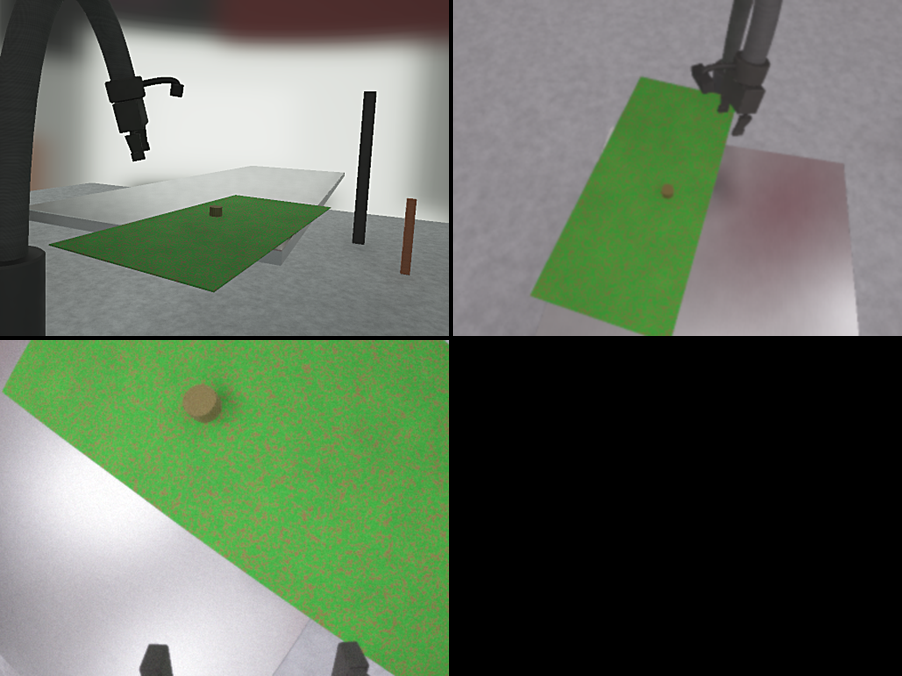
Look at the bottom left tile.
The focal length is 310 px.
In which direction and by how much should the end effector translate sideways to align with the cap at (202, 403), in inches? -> 1.5 in left
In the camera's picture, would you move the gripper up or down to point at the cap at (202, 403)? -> Up
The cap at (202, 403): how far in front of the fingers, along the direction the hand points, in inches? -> 6.3 in
